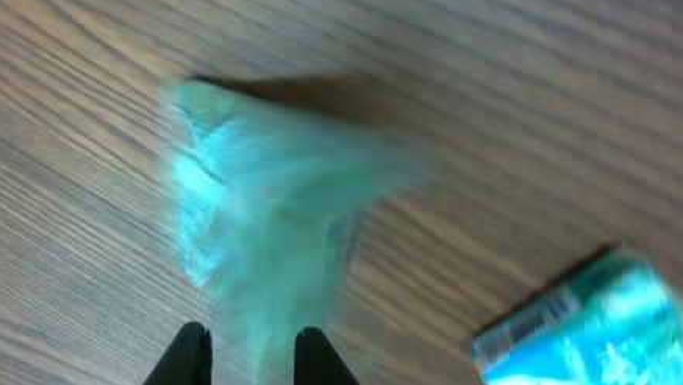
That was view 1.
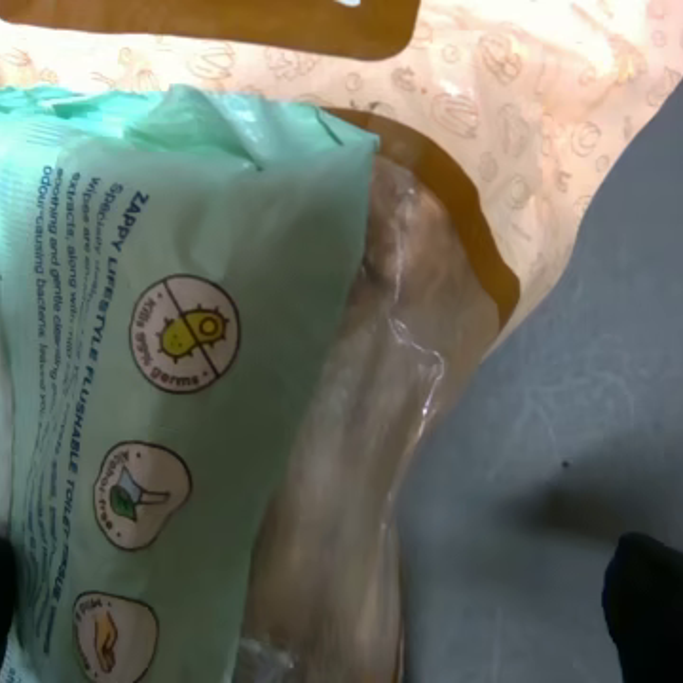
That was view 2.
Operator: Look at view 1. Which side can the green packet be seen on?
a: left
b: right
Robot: b
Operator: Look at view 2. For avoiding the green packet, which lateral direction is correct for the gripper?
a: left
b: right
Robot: b
